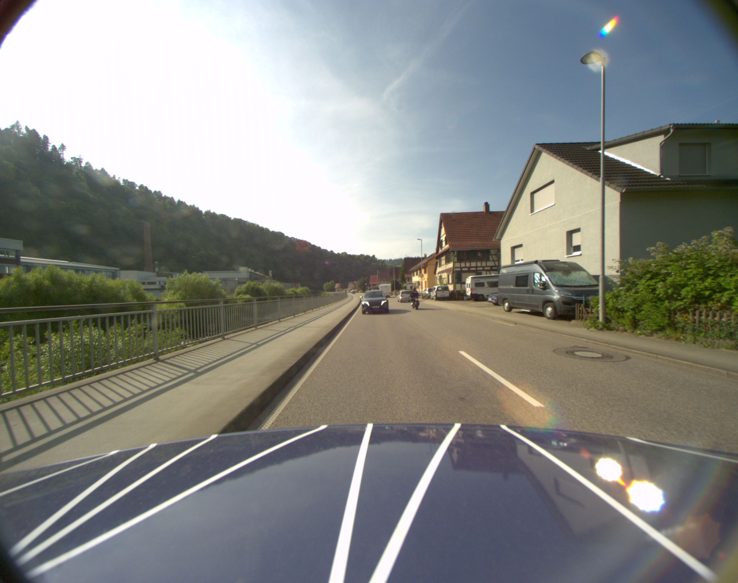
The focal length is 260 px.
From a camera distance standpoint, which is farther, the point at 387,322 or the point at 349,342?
the point at 387,322

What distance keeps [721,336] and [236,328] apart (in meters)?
12.1

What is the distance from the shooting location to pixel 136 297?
36.6 meters

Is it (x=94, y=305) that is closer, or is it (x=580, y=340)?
(x=580, y=340)

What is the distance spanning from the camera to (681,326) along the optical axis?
19.3 feet

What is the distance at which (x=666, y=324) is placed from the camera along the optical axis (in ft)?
20.3

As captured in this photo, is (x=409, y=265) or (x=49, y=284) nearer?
(x=49, y=284)

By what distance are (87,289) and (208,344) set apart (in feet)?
119

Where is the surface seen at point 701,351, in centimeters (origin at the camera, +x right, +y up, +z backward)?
(705, -121, -552)

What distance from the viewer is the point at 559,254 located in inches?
521

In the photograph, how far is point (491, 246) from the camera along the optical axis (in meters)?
29.1

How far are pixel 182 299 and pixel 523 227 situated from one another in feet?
182

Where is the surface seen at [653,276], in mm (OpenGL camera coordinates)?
(7004, 436, -6417)

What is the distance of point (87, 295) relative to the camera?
96.6 feet

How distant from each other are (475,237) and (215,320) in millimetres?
29616

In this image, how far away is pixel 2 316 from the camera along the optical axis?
24.8m

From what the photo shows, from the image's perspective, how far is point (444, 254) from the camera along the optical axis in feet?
111

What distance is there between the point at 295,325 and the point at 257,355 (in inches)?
214

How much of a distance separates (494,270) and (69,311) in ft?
152

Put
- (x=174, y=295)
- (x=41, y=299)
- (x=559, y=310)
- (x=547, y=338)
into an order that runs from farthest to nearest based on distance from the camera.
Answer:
(x=174, y=295)
(x=41, y=299)
(x=559, y=310)
(x=547, y=338)

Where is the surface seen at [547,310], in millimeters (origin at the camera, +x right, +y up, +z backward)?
(7128, -655, -10431)

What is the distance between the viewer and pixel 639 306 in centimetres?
682

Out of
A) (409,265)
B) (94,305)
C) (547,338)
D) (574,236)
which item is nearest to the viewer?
(547,338)
